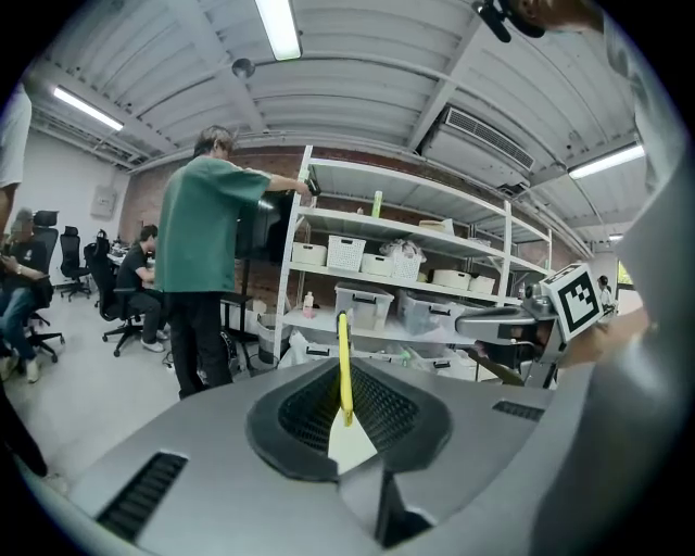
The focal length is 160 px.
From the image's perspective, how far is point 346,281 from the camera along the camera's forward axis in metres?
1.82

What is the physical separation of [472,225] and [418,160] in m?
1.06

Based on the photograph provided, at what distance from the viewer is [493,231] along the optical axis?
1.71 metres

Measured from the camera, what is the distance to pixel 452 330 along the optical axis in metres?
1.12

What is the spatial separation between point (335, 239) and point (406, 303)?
0.78m

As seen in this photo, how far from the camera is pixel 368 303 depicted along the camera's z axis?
112.1 cm

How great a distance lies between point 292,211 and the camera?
44.82 inches

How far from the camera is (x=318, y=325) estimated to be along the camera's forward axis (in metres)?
1.20

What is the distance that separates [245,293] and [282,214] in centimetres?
90.0

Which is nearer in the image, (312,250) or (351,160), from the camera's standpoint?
(312,250)

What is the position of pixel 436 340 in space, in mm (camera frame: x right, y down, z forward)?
(736, 488, 1165)

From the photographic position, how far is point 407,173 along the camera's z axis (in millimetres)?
1754

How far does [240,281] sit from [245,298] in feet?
1.58

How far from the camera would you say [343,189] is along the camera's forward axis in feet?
5.18

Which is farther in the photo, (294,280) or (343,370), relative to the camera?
(294,280)

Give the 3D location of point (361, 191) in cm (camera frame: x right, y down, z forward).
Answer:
(17.7, -91.7, 157.4)

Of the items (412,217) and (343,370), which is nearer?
(343,370)

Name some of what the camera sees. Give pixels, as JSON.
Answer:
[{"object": "utility knife", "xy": [344, 351]}]
